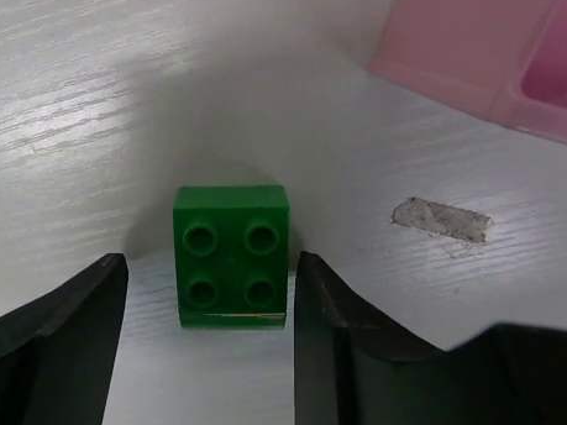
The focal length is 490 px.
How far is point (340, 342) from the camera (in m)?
0.086
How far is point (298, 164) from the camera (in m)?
0.143
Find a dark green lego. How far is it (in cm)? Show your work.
Location: (231, 256)
Opposite edges: (231, 185), (231, 328)
Span in the image = 328 - 185 = 143 px
Physical span ≈ 4.2 cm
Depth = focal length · physical span / span in the image = 490 · 4.2 / 143 = 14.4 cm
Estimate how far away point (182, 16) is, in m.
0.130
